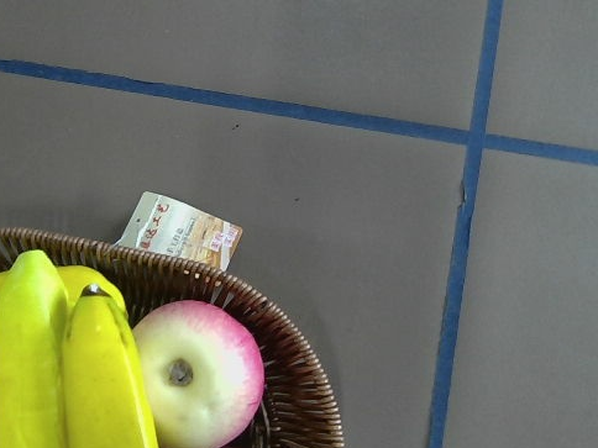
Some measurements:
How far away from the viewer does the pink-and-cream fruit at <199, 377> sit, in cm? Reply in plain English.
The depth of the pink-and-cream fruit at <199, 377> is 28.8cm.
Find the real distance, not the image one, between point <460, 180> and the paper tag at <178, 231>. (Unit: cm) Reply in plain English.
In the real scene, point <460, 180> and the paper tag at <178, 231> are separated by 18.8cm, point to point.
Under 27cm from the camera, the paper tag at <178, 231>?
No
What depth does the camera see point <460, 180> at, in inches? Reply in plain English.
Seen from the camera, point <460, 180> lies at a depth of 15.1in.
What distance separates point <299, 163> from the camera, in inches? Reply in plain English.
Point <299, 163> is at a depth of 15.1in.
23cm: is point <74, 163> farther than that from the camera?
Yes
